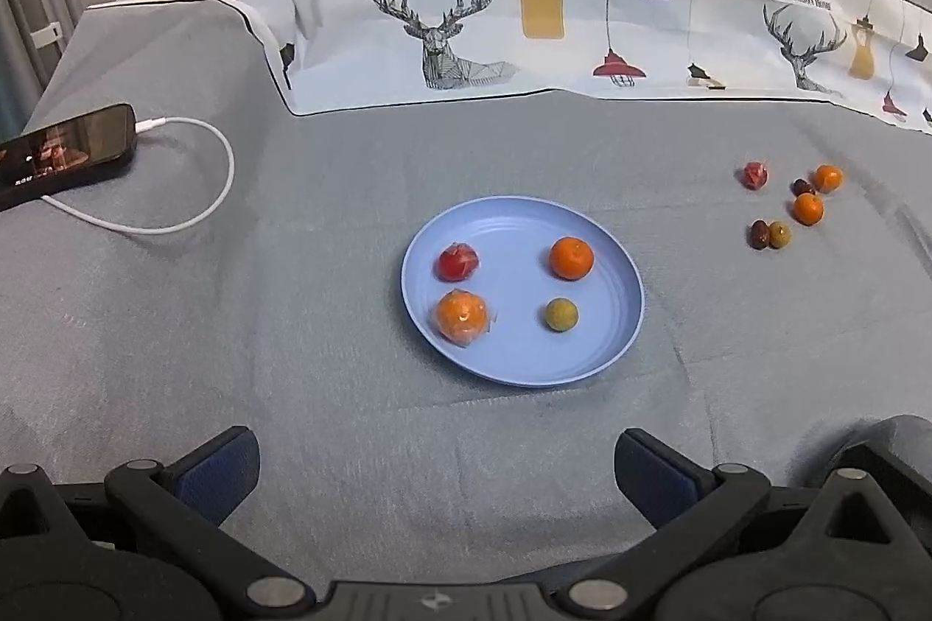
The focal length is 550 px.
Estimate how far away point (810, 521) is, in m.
0.068
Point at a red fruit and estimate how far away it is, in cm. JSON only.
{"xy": [458, 262], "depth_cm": 45.0}
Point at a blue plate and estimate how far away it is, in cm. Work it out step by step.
Pixel: (512, 236)
Edges: (404, 259), (641, 324)
Span in the image = √((641 − 404)² + (324 − 259)²) = 246 px
Actual span ≈ 20.0 cm
Distance from the camera = focal length × actual span ÷ span in the image = 550 × 20.0 ÷ 246 = 44.7 cm
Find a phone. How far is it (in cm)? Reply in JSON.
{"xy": [86, 149], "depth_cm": 30.6}
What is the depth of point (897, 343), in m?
0.422
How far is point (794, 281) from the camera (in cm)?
47.4
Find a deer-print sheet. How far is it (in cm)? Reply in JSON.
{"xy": [410, 3], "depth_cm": 66.0}
